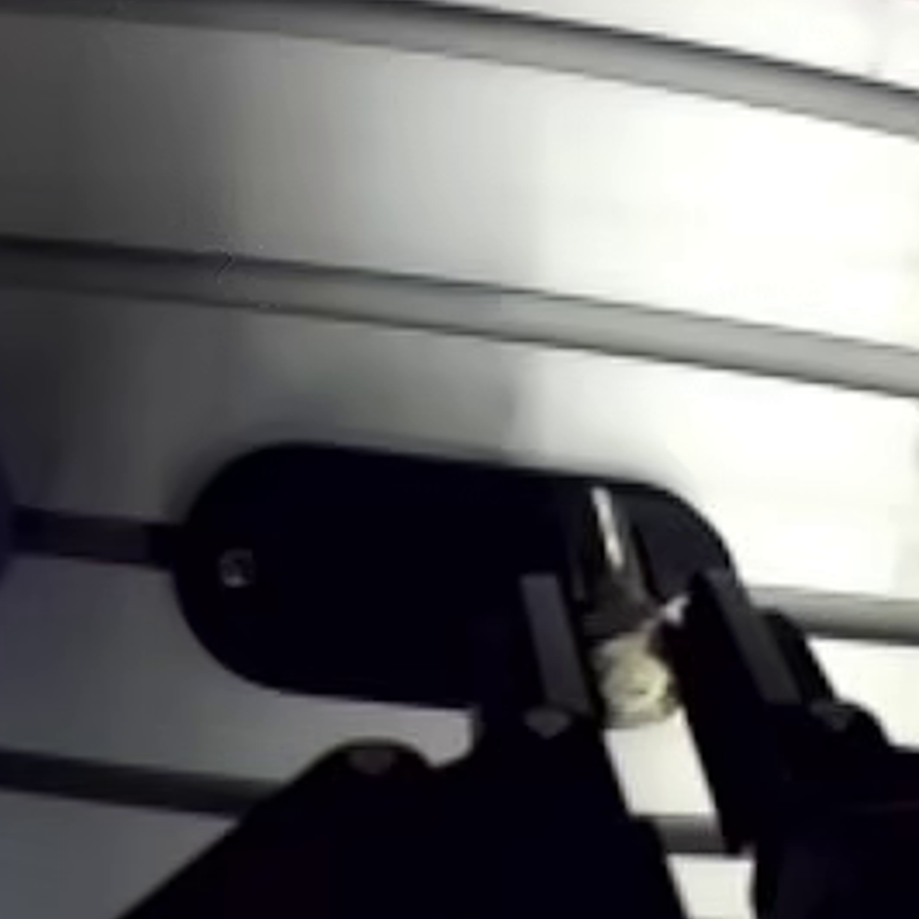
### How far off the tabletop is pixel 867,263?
It's 0 millimetres up.

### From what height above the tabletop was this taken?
It's 239 millimetres up.

